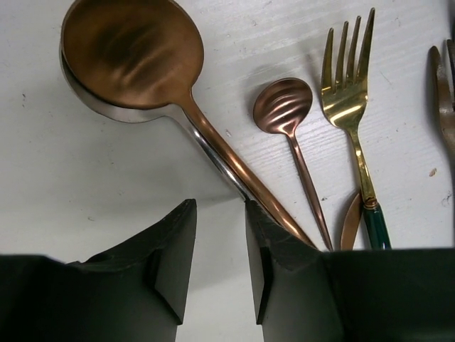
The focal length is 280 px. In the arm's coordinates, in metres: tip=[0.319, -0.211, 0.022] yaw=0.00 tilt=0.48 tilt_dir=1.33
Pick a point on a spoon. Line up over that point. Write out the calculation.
Spoon: at (283, 103)
Spot straight below the gripper: (217, 196)
Error right in the picture ≈ 0.030 m
Error up in the picture ≈ 0.053 m
Picture right, in the arm's axes = (cos(yaw), sin(yaw)) = (cos(0.00), sin(0.00)) = (1.000, 0.000)
Picture up, in the arm's axes = (-sin(yaw), cos(yaw)) = (0.000, 1.000)
Move = error right × picture right + error up × picture up = 0.030 × (1.000, 0.000) + 0.053 × (0.000, 1.000) = (0.030, 0.053) m
Target = tip + move = (0.319, -0.211) + (0.030, 0.053) = (0.349, -0.158) m
Length of the move = √(0.030² + 0.053²) = 0.061 m
Lined up before moving (within 0.02 m)? 0.061 ≥ 0.02, so no
